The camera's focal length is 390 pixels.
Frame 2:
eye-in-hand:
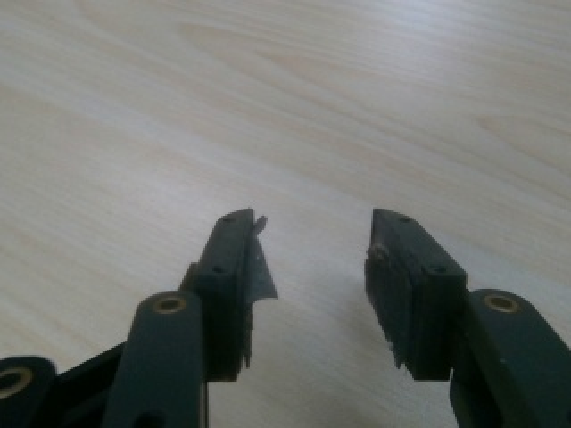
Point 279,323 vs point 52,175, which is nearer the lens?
point 279,323
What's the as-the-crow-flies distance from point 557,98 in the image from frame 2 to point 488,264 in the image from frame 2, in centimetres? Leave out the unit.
9.4
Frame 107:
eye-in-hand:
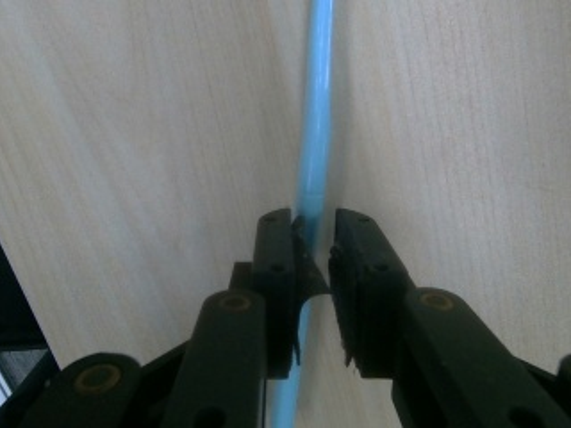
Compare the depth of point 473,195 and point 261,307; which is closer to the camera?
point 261,307
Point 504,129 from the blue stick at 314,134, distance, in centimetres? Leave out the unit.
5.8
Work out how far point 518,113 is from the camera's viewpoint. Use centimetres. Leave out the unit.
11.8
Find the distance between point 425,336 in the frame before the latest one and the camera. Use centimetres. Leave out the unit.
7.5
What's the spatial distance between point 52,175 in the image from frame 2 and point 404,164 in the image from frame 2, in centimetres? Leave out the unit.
17.3
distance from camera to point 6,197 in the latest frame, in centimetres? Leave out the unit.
13.9
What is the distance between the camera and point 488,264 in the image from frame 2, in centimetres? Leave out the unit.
15.9
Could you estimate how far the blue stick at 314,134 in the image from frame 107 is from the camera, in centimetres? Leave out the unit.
12.3
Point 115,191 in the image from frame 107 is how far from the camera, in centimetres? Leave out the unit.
13.5
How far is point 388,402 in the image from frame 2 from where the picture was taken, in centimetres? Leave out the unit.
14.2
